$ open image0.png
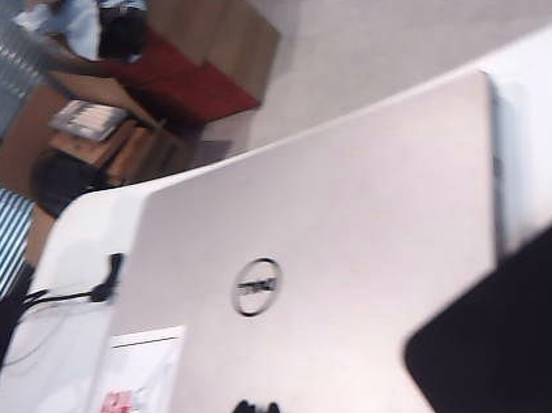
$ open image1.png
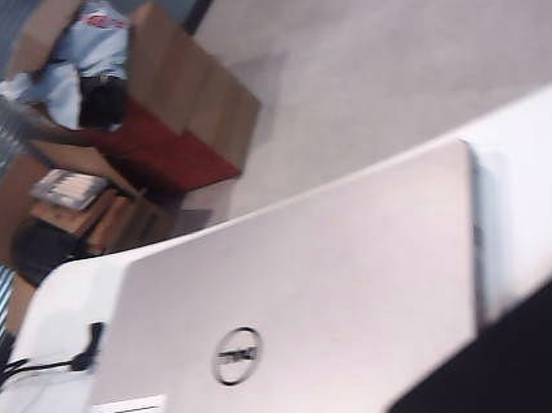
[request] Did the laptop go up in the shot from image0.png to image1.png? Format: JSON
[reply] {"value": "no"}
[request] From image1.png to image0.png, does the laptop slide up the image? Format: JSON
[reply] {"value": "yes"}
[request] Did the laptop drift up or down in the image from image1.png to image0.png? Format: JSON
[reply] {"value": "up"}
